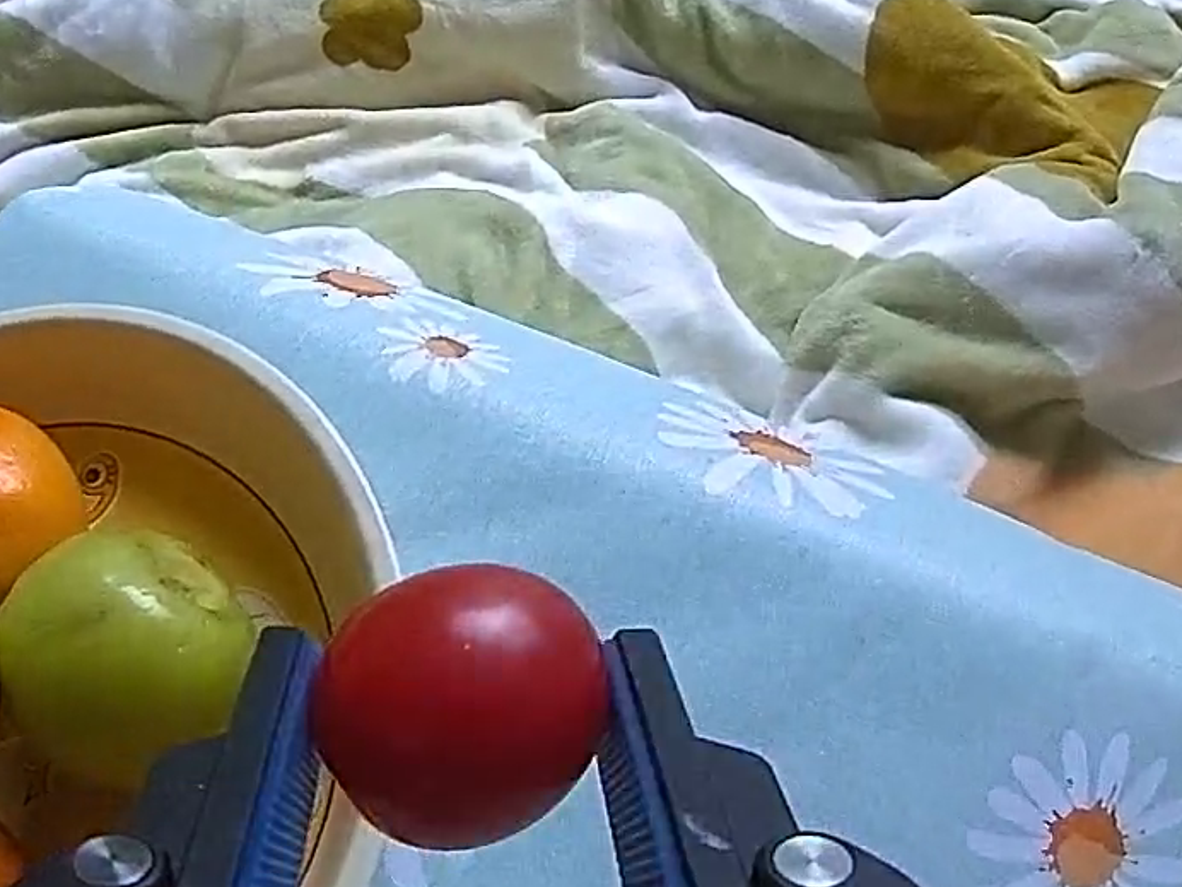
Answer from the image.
Pushing the bowl seen at <176, 431> to the tomato seen at <462, 694> moves it, in depth from the camera, closer
With respect to the bowl seen at <176, 431>, the tomato seen at <462, 694> is positioned to the right in the frame.
Looking at the image, the tomato seen at <462, 694> is positioned relative to the bowl seen at <176, 431> in this vertical direction: down.
